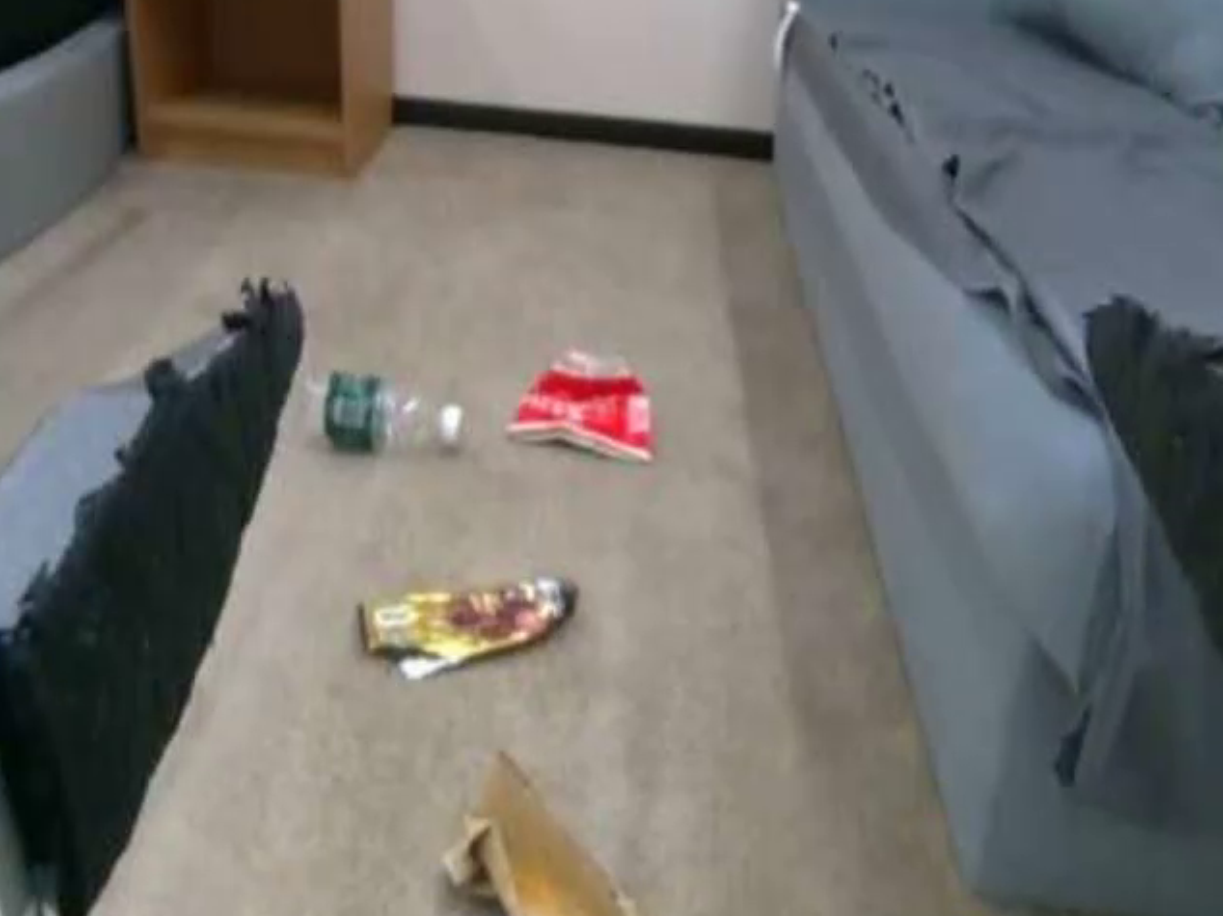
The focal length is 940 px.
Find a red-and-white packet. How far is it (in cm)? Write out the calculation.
Pixel: (589, 404)
Edges: (528, 391), (650, 415)
Size in pixels = sqrt((650 - 528)**2 + (415 - 391)**2) = 124 px
True size ~ 15.0 cm
Depth = focal length * true size / size in pixels = 940 * 15.0 / 124 = 113.7 cm
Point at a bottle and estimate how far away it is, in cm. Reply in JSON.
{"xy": [363, 413], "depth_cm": 104.6}
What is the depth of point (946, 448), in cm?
69.9
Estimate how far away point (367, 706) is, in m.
0.781
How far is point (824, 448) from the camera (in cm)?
115.9
